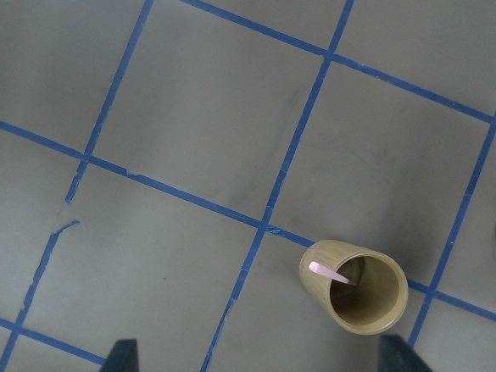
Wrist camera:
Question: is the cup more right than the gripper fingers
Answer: yep

